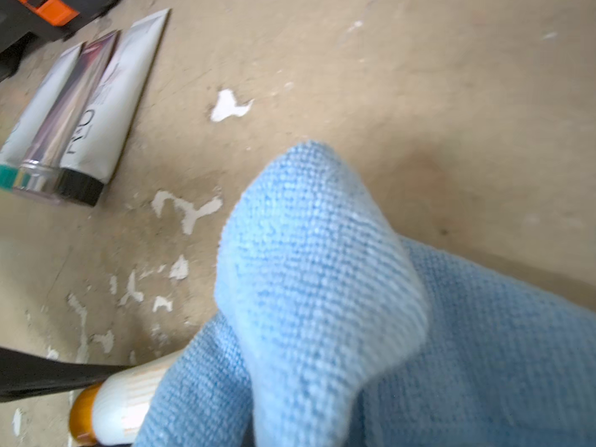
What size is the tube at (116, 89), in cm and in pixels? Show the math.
Actual size: about 16.0 cm
Edges: (73, 201), (145, 17)
Size in pixels = sqrt((145 - 73)^2 + (201 - 17)^2) = 198 px
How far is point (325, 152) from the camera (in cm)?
7.6
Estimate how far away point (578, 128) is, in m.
0.10
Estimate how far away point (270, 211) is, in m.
0.07
